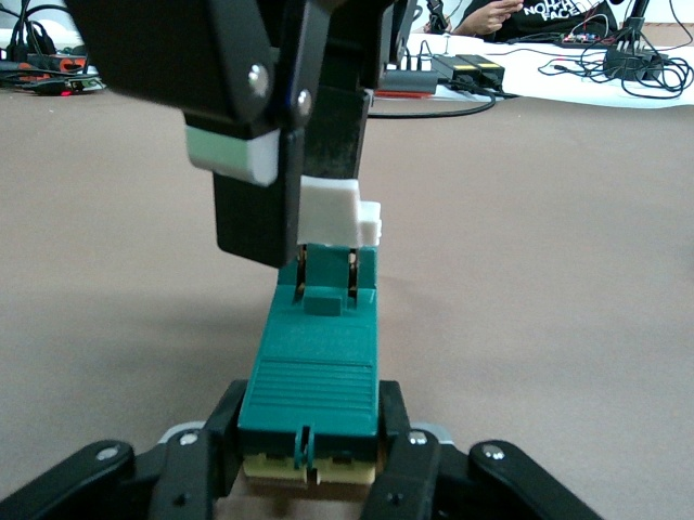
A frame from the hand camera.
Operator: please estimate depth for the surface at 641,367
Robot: Around 0.183m.
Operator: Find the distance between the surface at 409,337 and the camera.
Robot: Around 0.198m.
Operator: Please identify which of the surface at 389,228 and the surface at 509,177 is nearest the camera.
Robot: The surface at 389,228.
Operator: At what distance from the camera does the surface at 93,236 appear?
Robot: Around 0.269m.
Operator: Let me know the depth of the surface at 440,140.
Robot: Around 0.426m.
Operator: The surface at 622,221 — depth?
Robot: Around 0.292m.
